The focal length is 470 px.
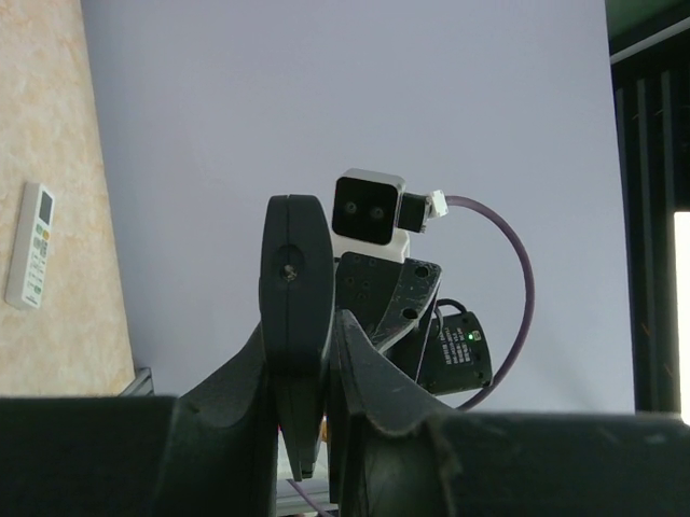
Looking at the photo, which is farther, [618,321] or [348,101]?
[618,321]

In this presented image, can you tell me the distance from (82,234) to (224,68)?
15.38 inches

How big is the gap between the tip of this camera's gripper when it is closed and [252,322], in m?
0.747

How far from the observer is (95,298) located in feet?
2.214

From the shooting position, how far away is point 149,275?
2.763 ft

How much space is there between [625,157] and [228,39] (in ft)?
7.390

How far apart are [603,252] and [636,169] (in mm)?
1792

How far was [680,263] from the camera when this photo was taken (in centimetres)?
219.7

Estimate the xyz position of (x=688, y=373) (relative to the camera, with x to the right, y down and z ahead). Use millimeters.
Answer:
(1549, 520, 2209)

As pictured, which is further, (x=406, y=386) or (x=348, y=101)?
(x=348, y=101)

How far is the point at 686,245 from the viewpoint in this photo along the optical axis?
2166mm

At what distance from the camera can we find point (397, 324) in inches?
9.65

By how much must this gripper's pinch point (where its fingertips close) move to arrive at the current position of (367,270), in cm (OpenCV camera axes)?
(2.4, -1.2, 13.4)

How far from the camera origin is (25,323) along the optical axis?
0.492 metres

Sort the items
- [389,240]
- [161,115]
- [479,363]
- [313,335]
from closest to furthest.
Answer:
1. [313,335]
2. [389,240]
3. [479,363]
4. [161,115]

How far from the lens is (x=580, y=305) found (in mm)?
928

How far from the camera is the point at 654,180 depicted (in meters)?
2.284

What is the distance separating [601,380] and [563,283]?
0.211m

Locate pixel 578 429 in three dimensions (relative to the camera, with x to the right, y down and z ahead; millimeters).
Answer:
(17, 13, 35)

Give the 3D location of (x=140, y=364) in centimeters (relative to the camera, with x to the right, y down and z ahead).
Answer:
(-39.0, 20.2, 85.7)

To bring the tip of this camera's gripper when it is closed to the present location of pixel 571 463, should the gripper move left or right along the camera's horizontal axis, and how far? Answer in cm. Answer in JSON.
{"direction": "right", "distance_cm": 2.7}

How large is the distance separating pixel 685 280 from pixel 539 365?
1.704 m

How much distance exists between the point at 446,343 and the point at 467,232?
59.2 cm

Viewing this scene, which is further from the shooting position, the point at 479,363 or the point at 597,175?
the point at 597,175

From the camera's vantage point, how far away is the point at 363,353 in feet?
0.373

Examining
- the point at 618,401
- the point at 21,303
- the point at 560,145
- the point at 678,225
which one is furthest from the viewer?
the point at 678,225

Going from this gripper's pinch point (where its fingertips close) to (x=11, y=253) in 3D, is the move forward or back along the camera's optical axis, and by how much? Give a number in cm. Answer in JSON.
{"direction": "forward", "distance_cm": 33.0}
